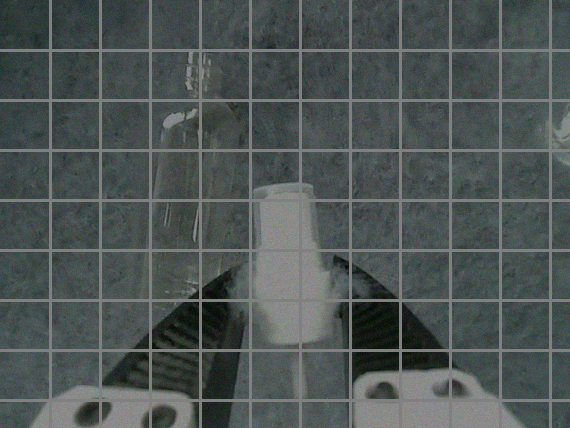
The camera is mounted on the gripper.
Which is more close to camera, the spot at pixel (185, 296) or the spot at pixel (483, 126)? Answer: the spot at pixel (483, 126)
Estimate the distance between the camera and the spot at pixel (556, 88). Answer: 17.6 cm
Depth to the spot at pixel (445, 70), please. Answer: 18.1 cm
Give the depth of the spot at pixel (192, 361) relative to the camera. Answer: 8.8 cm
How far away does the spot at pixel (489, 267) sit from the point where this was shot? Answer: 19.1 cm
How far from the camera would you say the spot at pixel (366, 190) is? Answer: 19.4 cm
